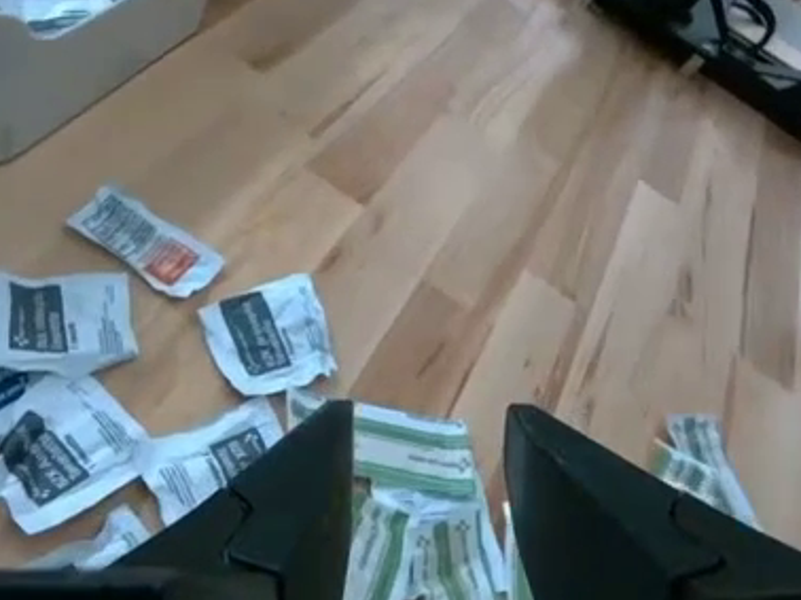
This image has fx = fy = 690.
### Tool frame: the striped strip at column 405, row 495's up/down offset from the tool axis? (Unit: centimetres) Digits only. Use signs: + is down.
+10.1

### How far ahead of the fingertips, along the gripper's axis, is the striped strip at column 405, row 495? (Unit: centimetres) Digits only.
13.9

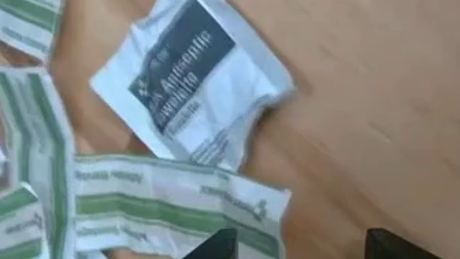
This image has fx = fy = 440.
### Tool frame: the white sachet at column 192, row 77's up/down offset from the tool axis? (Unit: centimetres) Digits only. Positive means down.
-3.6

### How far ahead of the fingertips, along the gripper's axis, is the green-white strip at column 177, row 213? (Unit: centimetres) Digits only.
2.7

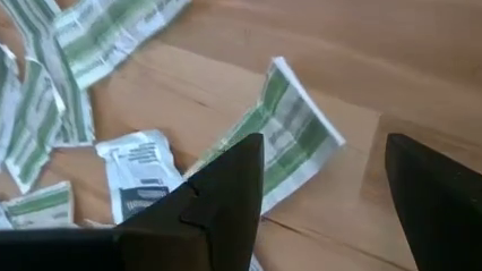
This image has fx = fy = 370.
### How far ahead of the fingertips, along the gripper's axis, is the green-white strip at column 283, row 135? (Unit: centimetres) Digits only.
1.9

